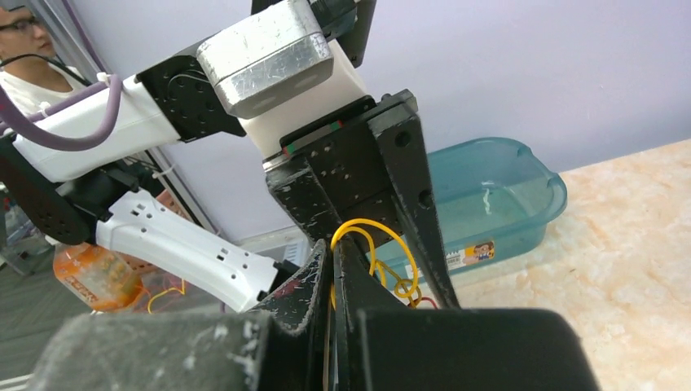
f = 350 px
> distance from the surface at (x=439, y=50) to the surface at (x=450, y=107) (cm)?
10.0 centimeters
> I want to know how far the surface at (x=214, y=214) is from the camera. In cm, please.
75.7 centimeters
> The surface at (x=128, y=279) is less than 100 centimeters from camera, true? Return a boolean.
true
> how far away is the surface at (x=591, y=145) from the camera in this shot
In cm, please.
64.2 centimeters
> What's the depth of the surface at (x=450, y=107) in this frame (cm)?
61.1 centimeters
